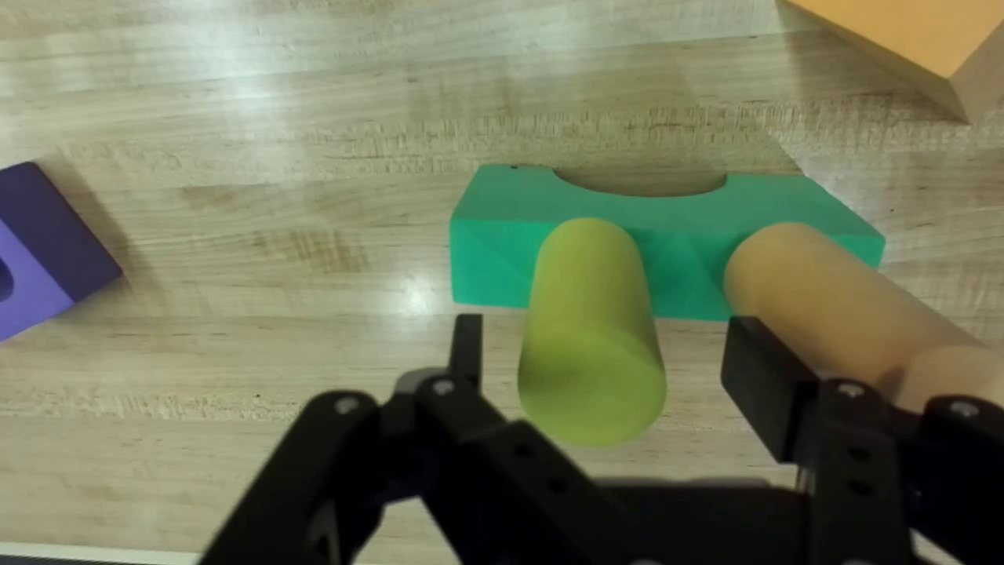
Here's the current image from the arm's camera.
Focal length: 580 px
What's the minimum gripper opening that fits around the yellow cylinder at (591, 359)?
~3 cm.
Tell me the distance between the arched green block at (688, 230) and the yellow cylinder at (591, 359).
~8 cm.
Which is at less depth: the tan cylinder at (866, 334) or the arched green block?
The tan cylinder.
